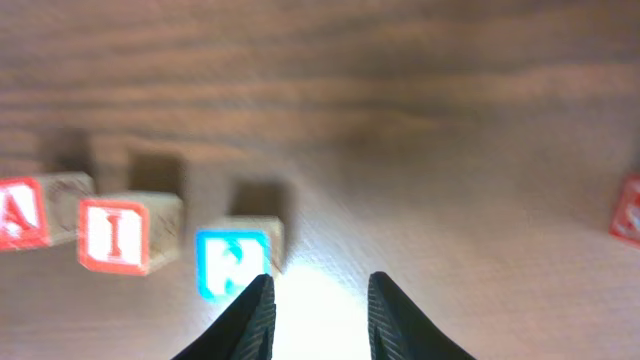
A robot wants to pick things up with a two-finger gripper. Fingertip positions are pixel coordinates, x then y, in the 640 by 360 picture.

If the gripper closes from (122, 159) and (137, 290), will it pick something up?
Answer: Yes

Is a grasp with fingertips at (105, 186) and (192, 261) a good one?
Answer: Yes

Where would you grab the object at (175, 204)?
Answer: [[127, 294], [169, 154]]

